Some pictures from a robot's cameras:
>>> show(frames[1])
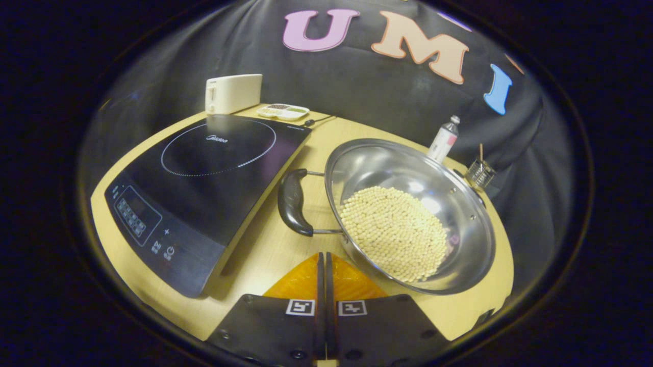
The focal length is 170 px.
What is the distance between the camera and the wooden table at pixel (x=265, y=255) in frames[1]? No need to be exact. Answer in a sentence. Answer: Looking through the camera, the wooden table at pixel (x=265, y=255) in frames[1] is about 6 in away.
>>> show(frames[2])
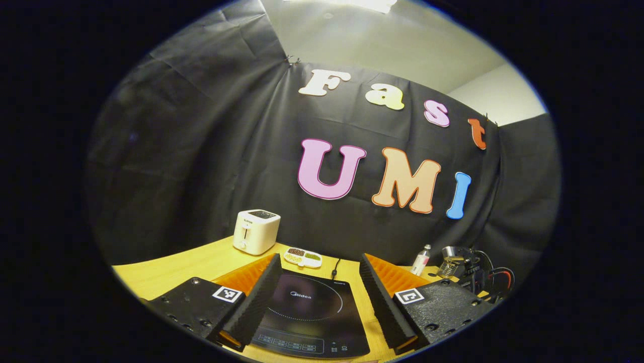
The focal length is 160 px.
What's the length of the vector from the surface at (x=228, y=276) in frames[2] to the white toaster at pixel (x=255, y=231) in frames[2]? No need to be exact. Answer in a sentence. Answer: From the surface at (x=228, y=276) in frames[2] to the white toaster at pixel (x=255, y=231) in frames[2] it is 19 in.
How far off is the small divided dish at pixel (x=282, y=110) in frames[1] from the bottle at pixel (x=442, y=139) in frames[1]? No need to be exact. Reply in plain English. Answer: Straight-line distance, the bottle at pixel (x=442, y=139) in frames[1] to the small divided dish at pixel (x=282, y=110) in frames[1]: 21 in.
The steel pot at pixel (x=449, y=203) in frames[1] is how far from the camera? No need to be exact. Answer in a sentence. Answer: The picture puts the steel pot at pixel (x=449, y=203) in frames[1] at a depth of 9 in.
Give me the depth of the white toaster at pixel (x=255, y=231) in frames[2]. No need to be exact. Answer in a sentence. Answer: The white toaster at pixel (x=255, y=231) in frames[2] has a depth from the camera of 20 in.
